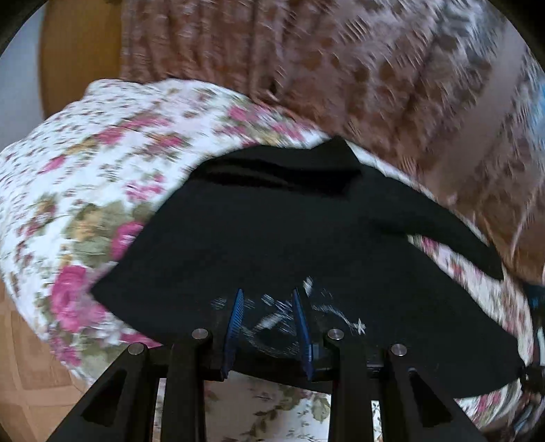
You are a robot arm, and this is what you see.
Need to know the nearer one: the spot at pixel column 155, row 302 or the spot at pixel column 275, row 258.
the spot at pixel column 155, row 302

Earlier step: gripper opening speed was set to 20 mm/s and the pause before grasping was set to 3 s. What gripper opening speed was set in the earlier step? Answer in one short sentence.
The gripper opening speed was set to 20 mm/s.

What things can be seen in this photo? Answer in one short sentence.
A dark garment lies on a floral-patterned sheet, with brown patterned fabric behind it, a wood-look floor at the side and dark gripper fingers in front.

distance camera the spot at pixel column 279, row 164
Report lengths in cm. No need to be exact. Say it as you would aloud.
twenty-four centimetres

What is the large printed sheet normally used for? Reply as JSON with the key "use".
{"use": "covering a bed"}

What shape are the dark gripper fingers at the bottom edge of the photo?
Long, narrow and straight

